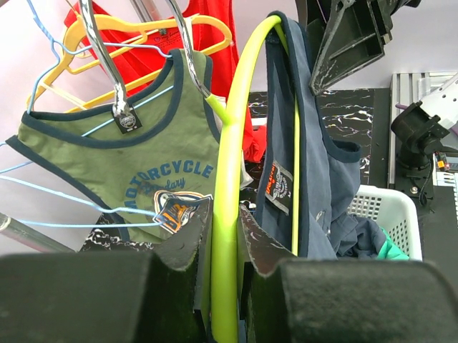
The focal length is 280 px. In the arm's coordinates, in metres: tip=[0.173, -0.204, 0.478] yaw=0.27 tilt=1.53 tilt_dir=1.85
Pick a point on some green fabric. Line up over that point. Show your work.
Green fabric: pixel (139, 175)
Where the gripper would land: (226, 210)
Offset right in the picture ≈ -0.263 m
Offset up in the picture ≈ 0.263 m
Picture right, in the arm's axes = (cos(yaw), sin(yaw)) = (cos(0.27), sin(0.27)) = (0.964, 0.267)
Picture up, in the arm's axes = (-sin(yaw), cos(yaw)) = (-0.267, 0.964)
Move = offset right × picture right + offset up × picture up = -0.263 × (0.964, 0.267) + 0.263 × (-0.267, 0.964) = (-0.324, 0.183) m
Target = tip + move = (0.173, -0.204) + (-0.324, 0.183) = (-0.151, -0.021) m
Length of the move = √((-0.324)² + 0.183²) = 0.372 m
Lined up already (within 0.02 m)? 0.372 ≥ 0.02, so no
